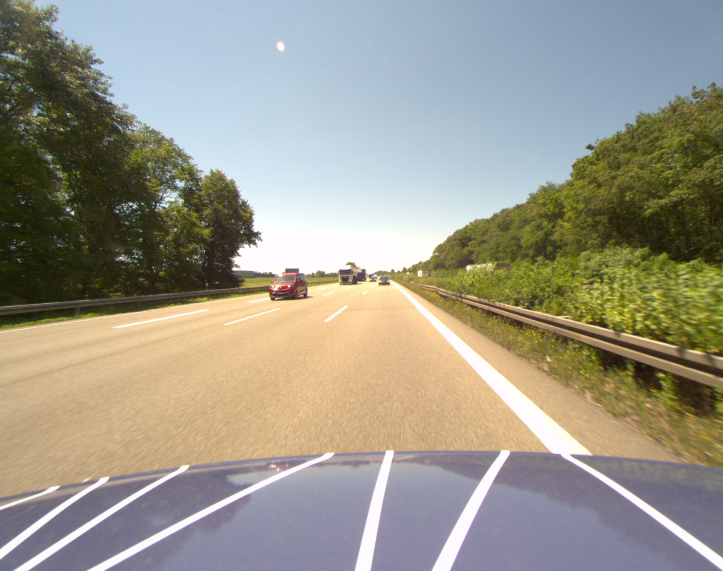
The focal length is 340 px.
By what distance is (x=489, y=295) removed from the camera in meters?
9.56

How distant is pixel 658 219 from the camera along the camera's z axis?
40314 mm

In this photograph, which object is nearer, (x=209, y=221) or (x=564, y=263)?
(x=209, y=221)

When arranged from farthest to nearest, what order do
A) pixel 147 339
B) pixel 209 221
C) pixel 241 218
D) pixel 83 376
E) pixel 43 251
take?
pixel 241 218, pixel 209 221, pixel 43 251, pixel 147 339, pixel 83 376

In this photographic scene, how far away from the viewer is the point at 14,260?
2154 cm

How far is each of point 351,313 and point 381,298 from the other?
9.10 m

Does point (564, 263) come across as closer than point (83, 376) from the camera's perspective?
No

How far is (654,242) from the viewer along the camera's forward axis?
40.4 m

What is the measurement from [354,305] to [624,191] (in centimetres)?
3705

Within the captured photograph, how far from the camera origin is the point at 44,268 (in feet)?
71.4

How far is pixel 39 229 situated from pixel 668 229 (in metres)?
61.5

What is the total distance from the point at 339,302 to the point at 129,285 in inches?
752

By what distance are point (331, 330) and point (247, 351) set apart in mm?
2973

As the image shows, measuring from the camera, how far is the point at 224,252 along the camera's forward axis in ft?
141

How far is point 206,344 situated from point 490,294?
8.14 m

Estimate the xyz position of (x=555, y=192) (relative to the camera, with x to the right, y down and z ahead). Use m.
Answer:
(42.69, -20.09, 70.61)

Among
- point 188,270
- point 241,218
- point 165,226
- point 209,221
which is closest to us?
point 165,226

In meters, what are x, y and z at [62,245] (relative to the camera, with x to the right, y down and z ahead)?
(-20.62, -2.83, 25.71)

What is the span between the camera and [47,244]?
69.4ft

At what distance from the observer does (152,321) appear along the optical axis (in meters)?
15.2

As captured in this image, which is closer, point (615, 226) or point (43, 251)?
point (43, 251)

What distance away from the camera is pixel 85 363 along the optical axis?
25.5 ft

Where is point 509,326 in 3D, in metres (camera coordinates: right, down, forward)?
(4.58, 1.25, 10.11)
